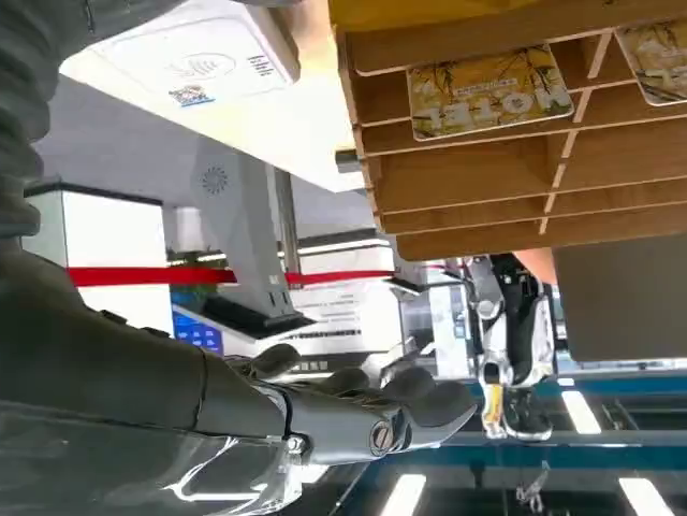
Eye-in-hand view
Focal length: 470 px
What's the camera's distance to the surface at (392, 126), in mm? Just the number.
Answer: 228
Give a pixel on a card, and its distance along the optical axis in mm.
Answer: (490, 90), 167 mm
